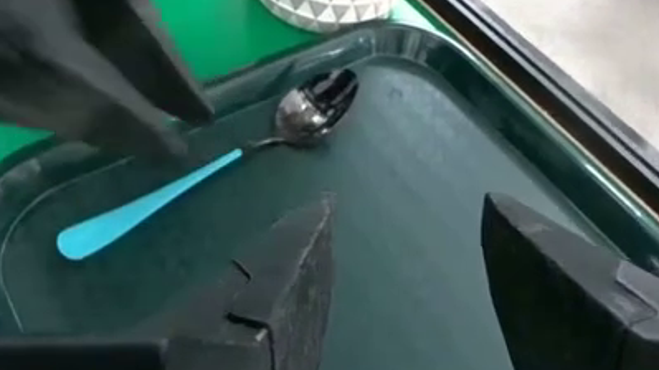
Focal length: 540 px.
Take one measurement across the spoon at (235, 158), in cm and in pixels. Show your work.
True size ≈ 19.5 cm
Edge pixels: (72, 259), (356, 84)
Size in pixels = √((356 - 72)² + (259 - 84)²) = 334 px
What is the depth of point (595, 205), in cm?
35.4
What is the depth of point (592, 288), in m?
0.067
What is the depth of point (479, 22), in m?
0.456
